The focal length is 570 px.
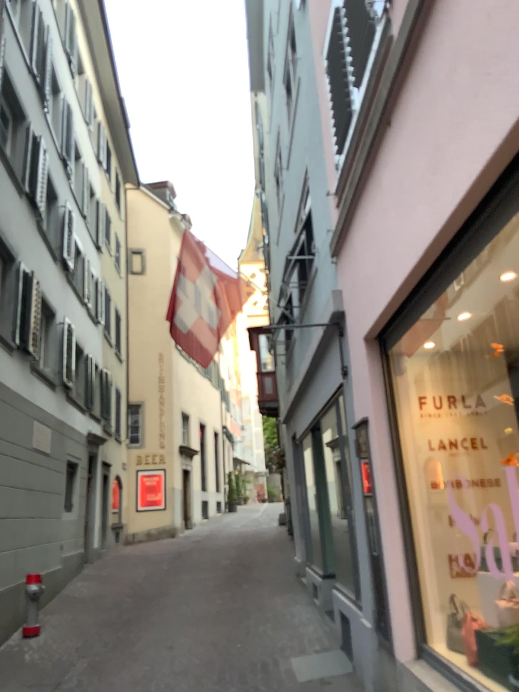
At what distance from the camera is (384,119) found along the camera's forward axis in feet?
10.9

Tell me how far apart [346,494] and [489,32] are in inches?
149

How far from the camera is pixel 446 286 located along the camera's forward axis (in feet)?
9.74

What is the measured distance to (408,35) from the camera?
2.77 meters

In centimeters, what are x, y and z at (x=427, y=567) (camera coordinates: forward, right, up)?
(382, 112, -151)

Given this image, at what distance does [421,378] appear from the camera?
417 cm

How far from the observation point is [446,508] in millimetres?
3861

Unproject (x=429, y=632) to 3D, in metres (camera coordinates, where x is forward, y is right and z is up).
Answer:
(3.70, 1.10, -1.88)

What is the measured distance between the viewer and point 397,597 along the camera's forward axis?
145 inches

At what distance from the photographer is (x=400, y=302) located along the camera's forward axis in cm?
344

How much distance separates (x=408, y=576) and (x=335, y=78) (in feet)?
11.5

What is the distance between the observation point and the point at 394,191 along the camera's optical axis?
10.6 ft

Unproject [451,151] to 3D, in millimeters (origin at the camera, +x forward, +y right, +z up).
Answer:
(2373, 799, 806)

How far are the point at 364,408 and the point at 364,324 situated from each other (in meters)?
0.69

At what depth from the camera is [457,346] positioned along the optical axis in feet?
13.3
